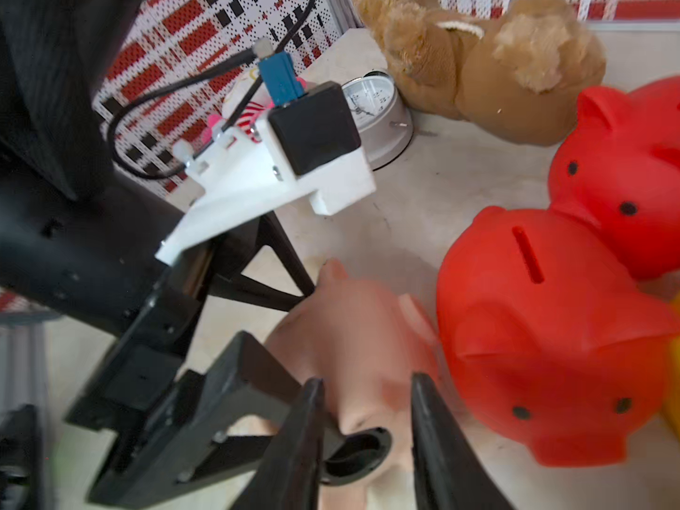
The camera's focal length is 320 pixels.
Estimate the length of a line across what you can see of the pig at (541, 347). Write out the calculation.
Real span ≈ 10.0 cm
Endpoints: (486, 425), (610, 251)
Apparent span = sqrt((610 - 486)^2 + (425 - 251)^2) = 214 px
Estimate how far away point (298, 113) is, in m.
0.121
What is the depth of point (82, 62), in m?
0.094
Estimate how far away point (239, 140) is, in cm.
12.8
